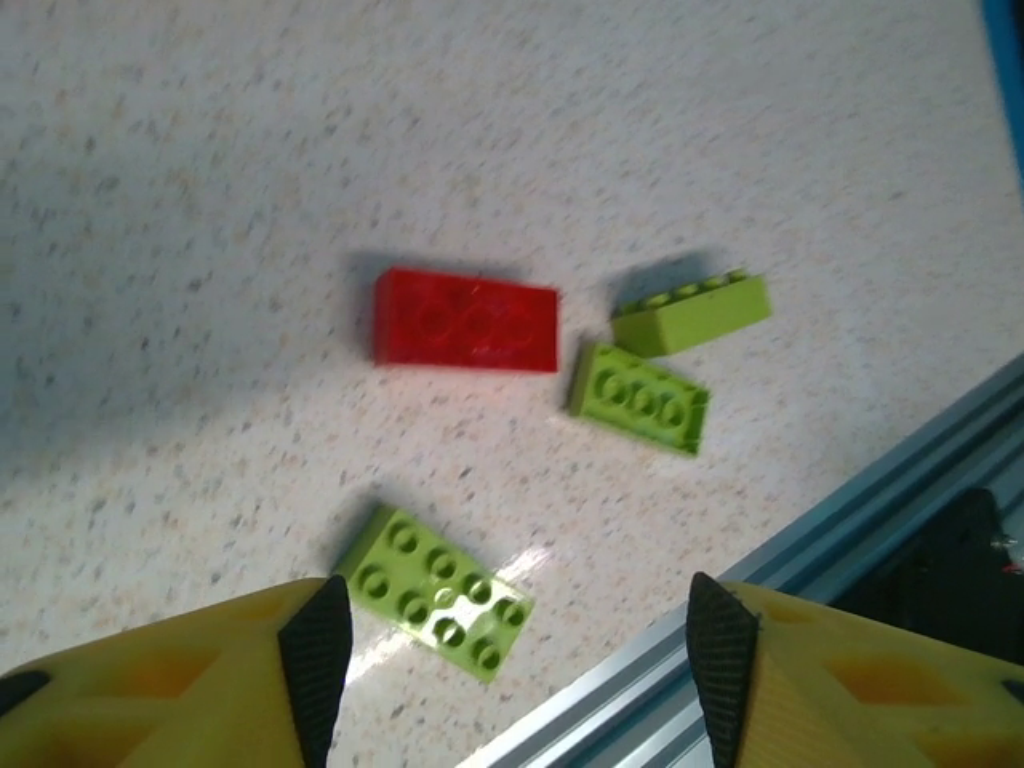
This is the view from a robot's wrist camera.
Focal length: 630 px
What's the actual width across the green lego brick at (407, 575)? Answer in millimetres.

About 30 mm, judging by the image.

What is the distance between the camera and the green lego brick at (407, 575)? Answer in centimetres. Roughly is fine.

Close to 20 cm.

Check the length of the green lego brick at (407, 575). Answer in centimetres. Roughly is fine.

Maybe 6 cm.

